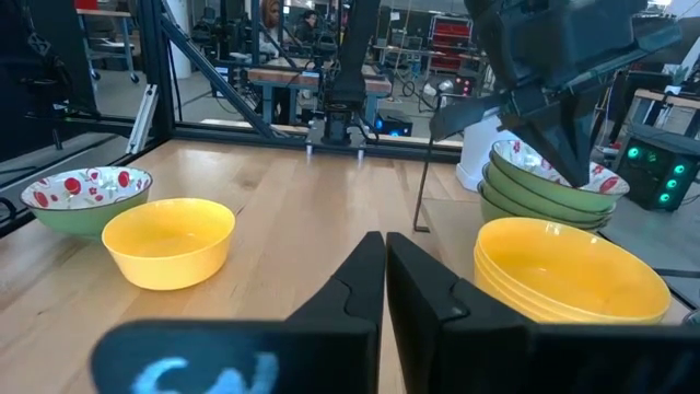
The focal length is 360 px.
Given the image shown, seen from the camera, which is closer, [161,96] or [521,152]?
[521,152]

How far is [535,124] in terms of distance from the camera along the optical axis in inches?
10.78

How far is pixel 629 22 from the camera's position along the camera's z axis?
220 millimetres

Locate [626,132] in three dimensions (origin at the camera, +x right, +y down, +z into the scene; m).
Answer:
(2.564, -0.588, 3.255)

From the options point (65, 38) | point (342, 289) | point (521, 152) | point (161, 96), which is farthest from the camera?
point (65, 38)

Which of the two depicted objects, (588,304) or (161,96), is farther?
(161,96)

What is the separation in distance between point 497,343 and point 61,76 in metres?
0.95

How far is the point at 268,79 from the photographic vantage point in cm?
200.7

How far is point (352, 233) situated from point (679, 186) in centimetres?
352.2

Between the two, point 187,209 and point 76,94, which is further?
point 76,94

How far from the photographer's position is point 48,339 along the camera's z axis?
0.899ft

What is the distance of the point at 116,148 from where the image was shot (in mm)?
683

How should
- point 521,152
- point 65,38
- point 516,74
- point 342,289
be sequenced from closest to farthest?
point 342,289, point 516,74, point 521,152, point 65,38

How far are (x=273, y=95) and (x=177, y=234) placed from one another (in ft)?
6.18

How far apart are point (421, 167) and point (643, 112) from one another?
3.80 m

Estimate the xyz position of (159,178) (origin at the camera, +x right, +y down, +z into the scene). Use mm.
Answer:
(-303, -28, 565)

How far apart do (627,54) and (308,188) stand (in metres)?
0.44

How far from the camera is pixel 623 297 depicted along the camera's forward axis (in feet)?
0.83

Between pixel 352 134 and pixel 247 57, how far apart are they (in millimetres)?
1658

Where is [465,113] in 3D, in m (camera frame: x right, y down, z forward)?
(0.094, -0.067, 0.286)

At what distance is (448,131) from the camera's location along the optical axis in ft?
0.95

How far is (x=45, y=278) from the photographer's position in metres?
0.33

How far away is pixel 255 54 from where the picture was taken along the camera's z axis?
215.2cm
